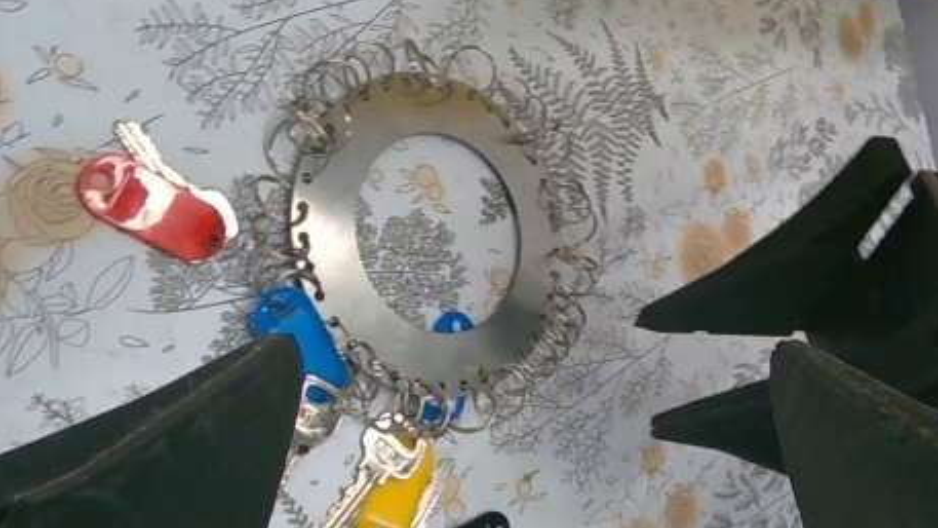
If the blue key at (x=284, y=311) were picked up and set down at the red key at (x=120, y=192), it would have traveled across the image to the left.
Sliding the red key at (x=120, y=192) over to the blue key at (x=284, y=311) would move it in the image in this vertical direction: down.
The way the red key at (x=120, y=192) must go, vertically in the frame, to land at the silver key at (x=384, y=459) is down.
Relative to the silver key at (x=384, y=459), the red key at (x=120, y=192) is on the left in the image.
